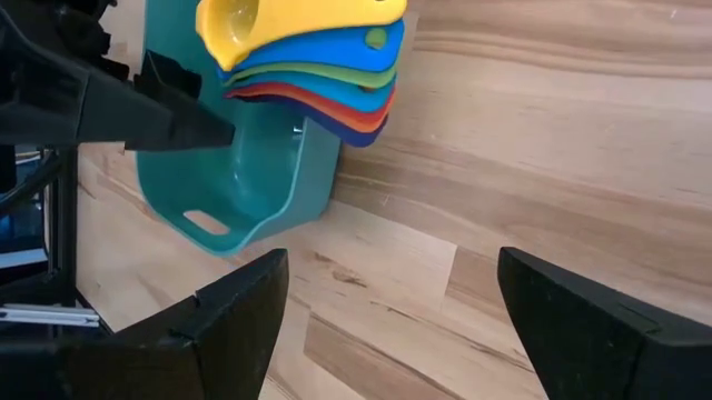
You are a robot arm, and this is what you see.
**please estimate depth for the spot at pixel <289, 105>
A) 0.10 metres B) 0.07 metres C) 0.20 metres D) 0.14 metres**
C

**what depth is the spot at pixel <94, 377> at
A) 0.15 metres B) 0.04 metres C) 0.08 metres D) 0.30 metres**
B

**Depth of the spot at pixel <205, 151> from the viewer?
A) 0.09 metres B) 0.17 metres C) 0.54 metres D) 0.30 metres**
D

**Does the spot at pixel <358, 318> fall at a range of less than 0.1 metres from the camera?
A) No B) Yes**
A

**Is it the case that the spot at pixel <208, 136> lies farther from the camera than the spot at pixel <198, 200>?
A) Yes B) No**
B

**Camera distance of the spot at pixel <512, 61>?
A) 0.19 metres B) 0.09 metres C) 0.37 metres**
A

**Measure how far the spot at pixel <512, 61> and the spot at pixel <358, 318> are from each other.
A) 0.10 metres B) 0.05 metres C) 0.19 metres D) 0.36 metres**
C

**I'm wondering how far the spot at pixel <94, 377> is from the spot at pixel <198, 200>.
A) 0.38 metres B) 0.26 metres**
B

